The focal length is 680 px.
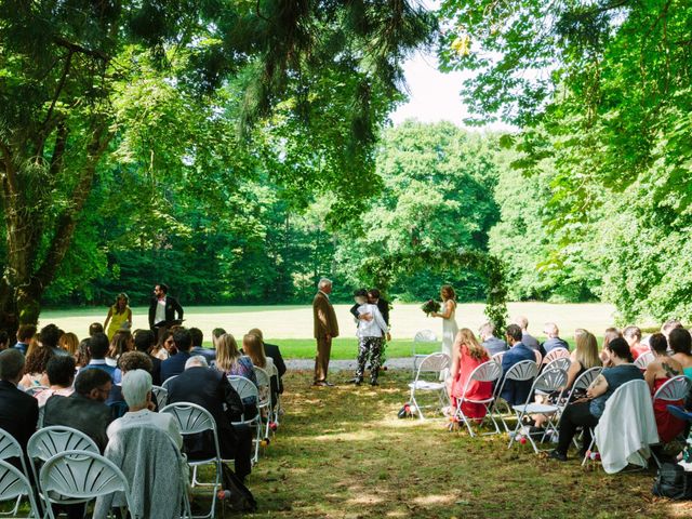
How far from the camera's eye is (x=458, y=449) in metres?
7.54

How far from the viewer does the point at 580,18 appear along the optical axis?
571 cm

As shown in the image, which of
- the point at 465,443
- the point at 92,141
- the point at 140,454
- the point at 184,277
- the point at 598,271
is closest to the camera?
the point at 140,454

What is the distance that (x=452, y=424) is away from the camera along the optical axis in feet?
28.3

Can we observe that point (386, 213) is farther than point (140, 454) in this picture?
Yes

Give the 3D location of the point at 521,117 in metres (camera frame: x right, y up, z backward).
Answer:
(2.82, 2.28, -10.83)

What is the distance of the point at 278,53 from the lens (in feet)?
16.5

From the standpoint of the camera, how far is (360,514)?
5.21 metres

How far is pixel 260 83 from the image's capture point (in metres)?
5.29

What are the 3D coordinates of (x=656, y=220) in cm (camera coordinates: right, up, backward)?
(931, 118, -2022)

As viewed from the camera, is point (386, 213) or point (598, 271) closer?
point (598, 271)

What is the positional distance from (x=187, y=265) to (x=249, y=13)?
50.7 m

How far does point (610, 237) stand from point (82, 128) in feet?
55.5

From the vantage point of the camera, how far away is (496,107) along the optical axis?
11141 millimetres

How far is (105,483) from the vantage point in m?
3.64

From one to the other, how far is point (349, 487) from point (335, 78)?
3.90m

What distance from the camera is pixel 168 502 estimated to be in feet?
12.3

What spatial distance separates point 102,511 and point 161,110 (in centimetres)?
631

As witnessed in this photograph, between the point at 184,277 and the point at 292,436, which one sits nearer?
the point at 292,436

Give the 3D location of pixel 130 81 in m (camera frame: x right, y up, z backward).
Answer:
(-2.92, 2.41, -9.14)

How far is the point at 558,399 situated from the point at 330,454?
2552 millimetres

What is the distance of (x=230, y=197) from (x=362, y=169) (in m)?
2.74

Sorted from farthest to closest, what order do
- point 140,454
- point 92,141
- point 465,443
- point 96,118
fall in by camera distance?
point 92,141, point 96,118, point 465,443, point 140,454
